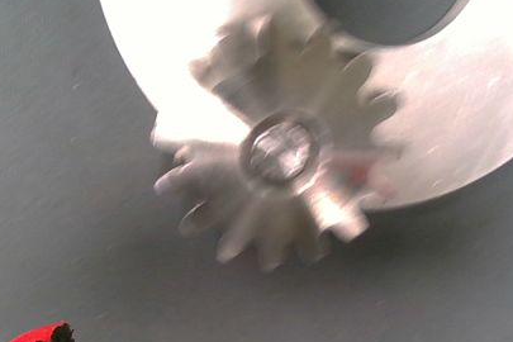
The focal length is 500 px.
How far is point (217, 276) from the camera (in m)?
0.15
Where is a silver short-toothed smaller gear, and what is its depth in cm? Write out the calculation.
Position in the image: (290, 184)
Endpoints: (256, 244), (320, 31)
Size in the image = sqrt((320 - 256)^2 + (244 - 31)^2) = 222 px
Actual size: about 4.4 cm
Distance from the camera = focal length * actual size / size in the image = 500 * 4.4 / 222 = 9.9 cm
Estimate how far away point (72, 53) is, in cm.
12.2
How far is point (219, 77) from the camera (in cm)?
9.2
